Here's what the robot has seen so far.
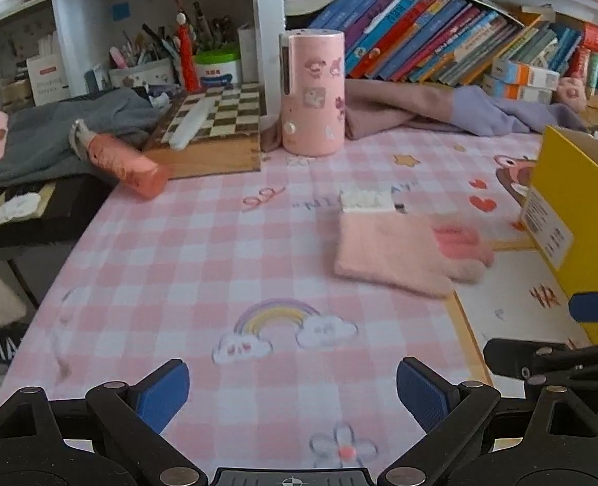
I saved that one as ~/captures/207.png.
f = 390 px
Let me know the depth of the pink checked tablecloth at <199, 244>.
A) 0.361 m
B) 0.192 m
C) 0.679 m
A
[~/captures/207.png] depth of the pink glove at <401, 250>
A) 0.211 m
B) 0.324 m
B
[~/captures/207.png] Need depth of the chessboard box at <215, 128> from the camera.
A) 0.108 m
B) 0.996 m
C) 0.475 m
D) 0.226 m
C
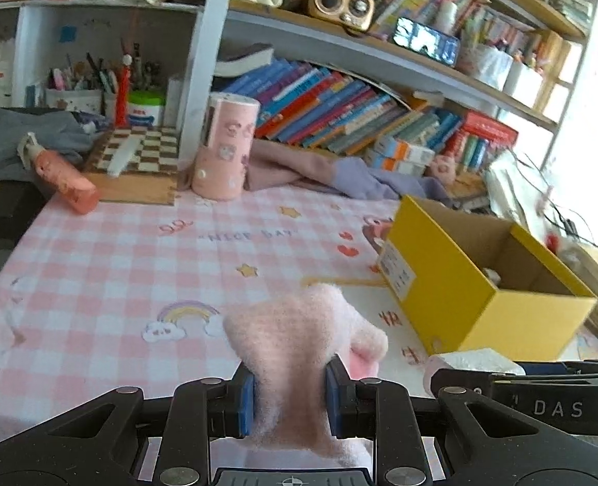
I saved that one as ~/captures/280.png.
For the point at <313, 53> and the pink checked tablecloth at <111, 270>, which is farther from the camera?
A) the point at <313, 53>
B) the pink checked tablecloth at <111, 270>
A
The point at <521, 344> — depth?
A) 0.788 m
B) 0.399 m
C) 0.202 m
B
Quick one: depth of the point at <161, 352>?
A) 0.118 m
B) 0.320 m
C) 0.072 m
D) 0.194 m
B
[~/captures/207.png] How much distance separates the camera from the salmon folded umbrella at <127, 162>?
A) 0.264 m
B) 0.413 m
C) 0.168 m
B
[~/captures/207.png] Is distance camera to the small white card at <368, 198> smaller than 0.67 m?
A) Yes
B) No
A
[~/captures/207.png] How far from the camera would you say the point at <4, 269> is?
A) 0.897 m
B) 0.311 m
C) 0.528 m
A
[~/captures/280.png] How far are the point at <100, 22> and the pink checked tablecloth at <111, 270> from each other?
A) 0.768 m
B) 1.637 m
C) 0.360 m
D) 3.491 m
A
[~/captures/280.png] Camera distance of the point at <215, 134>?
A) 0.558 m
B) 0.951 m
A
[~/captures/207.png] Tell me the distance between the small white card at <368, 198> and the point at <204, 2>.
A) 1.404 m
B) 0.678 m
B
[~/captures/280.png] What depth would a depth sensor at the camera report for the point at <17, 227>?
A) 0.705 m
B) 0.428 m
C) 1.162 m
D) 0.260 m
B
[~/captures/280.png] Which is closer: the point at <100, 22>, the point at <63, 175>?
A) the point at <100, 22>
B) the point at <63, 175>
B
